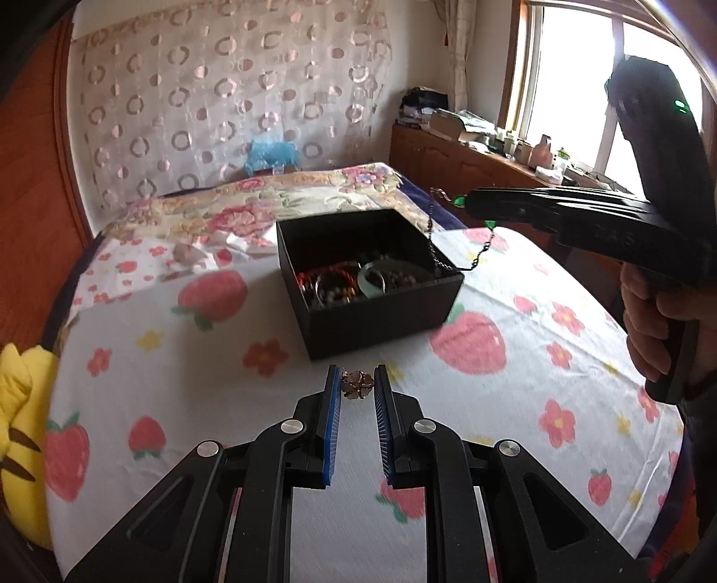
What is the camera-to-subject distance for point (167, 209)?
943mm

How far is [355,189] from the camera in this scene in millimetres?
1191

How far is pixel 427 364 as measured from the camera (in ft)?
0.691

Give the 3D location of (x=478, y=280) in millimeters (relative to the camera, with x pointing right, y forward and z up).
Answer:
(141, 299, 28)

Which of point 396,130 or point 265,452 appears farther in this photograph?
point 396,130

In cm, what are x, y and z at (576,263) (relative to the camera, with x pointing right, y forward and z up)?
(128.7, 123.9, 24.5)

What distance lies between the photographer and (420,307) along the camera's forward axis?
20.7cm

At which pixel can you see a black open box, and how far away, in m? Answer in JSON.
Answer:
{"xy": [381, 314], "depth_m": 0.194}

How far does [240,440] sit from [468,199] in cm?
21.0

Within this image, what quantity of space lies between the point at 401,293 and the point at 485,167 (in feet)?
4.965

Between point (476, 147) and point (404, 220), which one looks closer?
point (404, 220)

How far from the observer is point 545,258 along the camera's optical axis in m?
0.368

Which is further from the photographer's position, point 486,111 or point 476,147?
point 486,111

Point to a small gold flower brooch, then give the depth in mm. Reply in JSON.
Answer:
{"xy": [357, 385], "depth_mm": 127}

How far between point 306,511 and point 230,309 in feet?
0.595

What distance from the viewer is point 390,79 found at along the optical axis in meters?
1.578

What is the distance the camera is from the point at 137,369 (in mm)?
174

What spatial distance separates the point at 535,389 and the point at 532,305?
12.0cm

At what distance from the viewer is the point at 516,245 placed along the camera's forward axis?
379 millimetres

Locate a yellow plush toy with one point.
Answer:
[20, 404]
